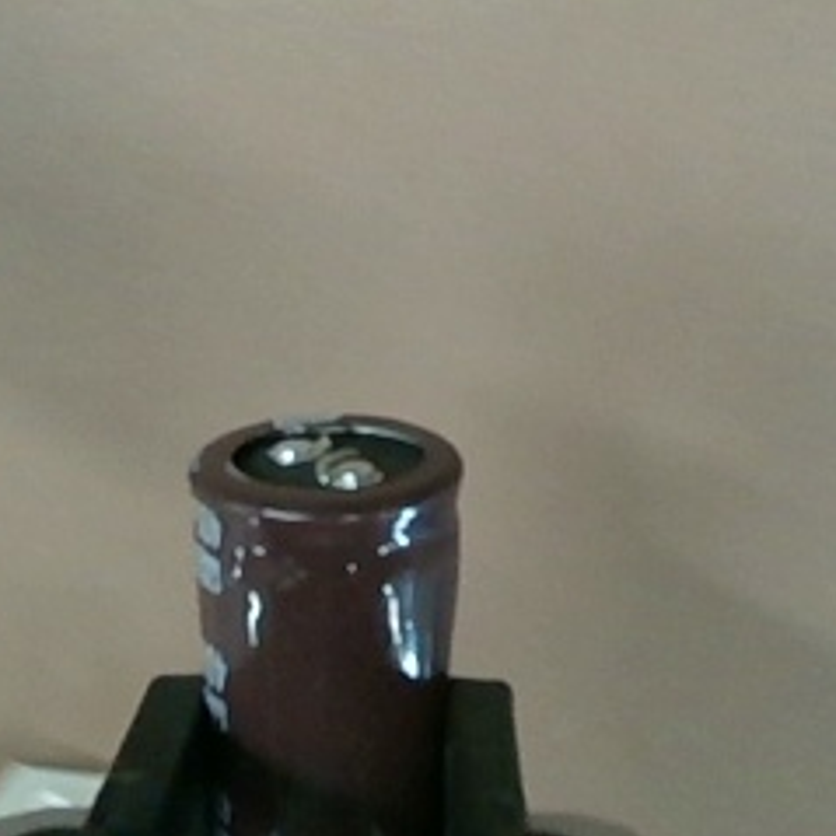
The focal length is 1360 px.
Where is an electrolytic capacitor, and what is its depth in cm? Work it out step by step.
Position in the image: (334, 512)
Edge pixels: (215, 715), (442, 715)
Size in the image = 442 - 215 = 227 px
Real size ≈ 2.5 cm
Depth = focal length · real size / size in the image = 1360 · 2.5 / 227 = 15.0 cm
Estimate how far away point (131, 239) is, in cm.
25.8
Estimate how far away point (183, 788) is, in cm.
14.1
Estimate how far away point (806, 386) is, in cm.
24.5
